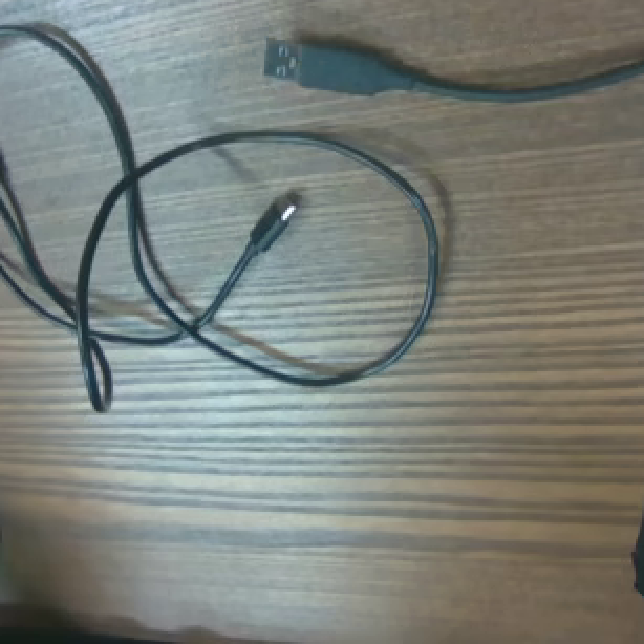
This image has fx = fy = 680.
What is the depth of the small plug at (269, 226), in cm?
26.2
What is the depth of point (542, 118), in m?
0.215
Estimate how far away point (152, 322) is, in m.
0.292
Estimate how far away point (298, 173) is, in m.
0.245
